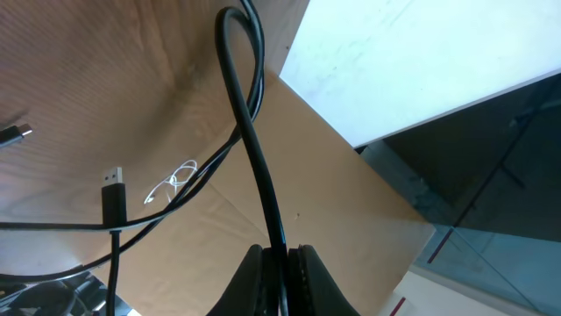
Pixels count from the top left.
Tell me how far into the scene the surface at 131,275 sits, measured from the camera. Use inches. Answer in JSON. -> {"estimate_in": 32.2}
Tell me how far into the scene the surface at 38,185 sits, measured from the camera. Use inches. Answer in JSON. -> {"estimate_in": 12.4}
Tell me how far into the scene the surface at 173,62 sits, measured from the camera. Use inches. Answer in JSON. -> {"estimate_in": 13.5}
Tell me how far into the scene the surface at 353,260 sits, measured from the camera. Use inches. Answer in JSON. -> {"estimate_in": 36.9}
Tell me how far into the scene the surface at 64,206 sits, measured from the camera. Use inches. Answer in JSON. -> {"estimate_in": 16.2}
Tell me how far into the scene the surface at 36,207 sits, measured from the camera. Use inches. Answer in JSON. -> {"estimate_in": 13.7}
